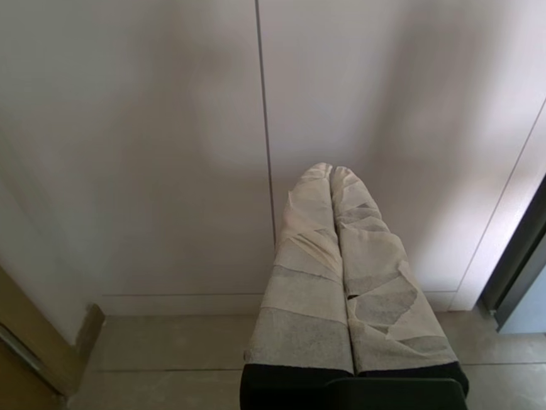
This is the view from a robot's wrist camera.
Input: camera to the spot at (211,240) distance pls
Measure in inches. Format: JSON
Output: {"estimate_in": 35.6}
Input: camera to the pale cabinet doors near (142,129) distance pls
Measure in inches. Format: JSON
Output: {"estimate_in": 27.3}
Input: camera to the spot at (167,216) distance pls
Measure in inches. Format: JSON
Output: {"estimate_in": 33.4}
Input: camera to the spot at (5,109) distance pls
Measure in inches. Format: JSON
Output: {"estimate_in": 26.1}
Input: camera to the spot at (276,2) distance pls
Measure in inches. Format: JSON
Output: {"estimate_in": 21.5}
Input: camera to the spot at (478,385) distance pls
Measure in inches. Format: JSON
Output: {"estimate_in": 38.2}
